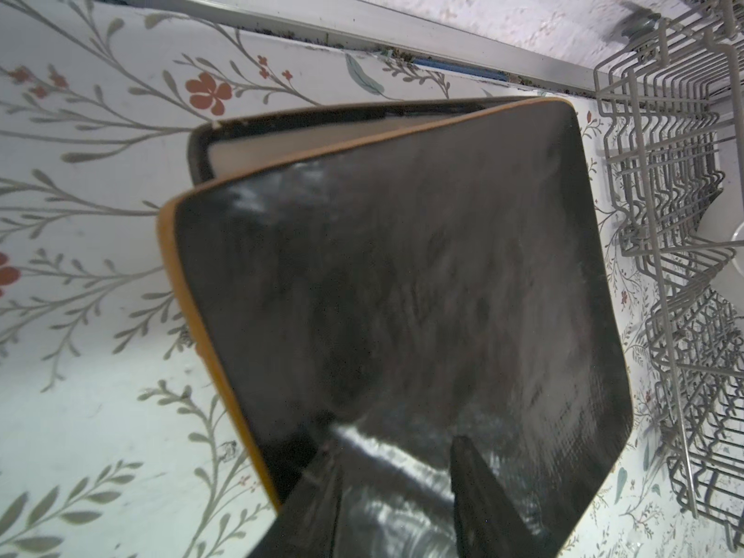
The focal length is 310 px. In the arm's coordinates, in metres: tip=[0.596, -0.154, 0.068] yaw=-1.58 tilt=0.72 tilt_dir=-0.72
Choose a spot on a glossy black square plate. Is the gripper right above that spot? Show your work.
Glossy black square plate: at (391, 270)
Spot straight below the gripper: (378, 440)
Offset right in the image ≈ 0.003 m
Offset up in the image ≈ 0.054 m
Image right, in the arm's axes = (cos(yaw), sin(yaw)) = (cos(-1.58), sin(-1.58)) = (-0.009, -1.000)
Image up, in the arm's axes = (-sin(yaw), cos(yaw)) = (1.000, -0.009)
Move = offset right × image right + offset up × image up = 0.003 × (-0.009, -1.000) + 0.054 × (1.000, -0.009) = (0.054, -0.003) m
Target = tip + move = (0.596, -0.154) + (0.054, -0.003) = (0.650, -0.157) m
Length of the move = √(0.054² + (-0.003)²) = 0.054 m
Lined up (within 0.02 m)? 0.054 ≥ 0.02, so no
